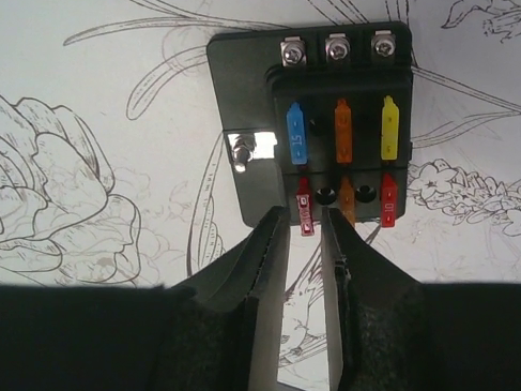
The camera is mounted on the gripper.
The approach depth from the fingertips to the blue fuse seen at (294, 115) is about 20 millimetres.
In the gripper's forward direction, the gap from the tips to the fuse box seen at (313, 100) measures 24 millimetres.
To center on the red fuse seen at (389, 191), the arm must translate right.
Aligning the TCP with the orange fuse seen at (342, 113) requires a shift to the right.
